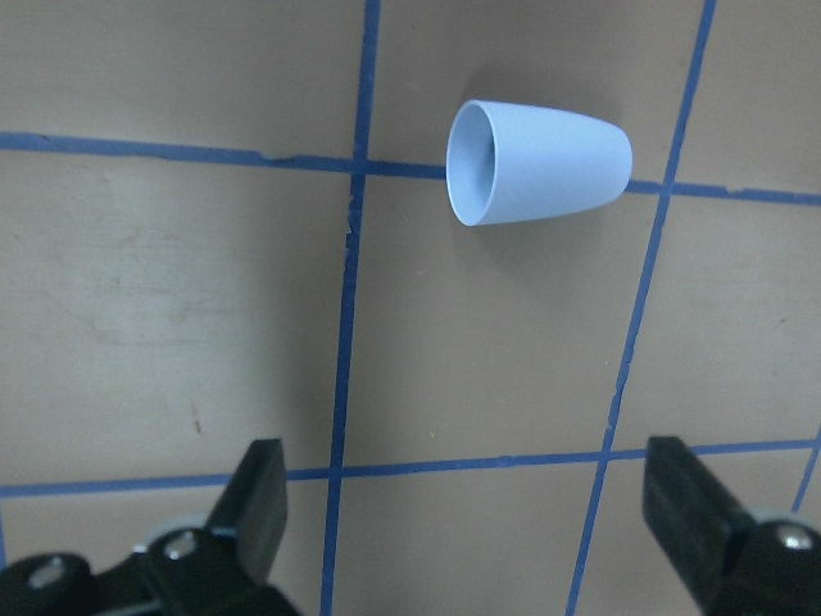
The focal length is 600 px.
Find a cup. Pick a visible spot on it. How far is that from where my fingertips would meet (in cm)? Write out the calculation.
Where the fingertips would meet: at (464, 451), depth ≈ 15.9 cm
Cup: at (522, 161), depth ≈ 35.2 cm
Ahead = object depth - fingertip depth = 35.2 - 15.9 = 19.3 cm
Right of the fingertips ≈ 4.8 cm
Down from the fingertips ≈ -12.4 cm
Straight-line distance = √(ahead² + right² + down²) = √(19.3² + 4.8² + (-12.4)²) = 23.4 cm
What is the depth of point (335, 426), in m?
0.46
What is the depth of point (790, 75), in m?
0.46
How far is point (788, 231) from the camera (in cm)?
50.2
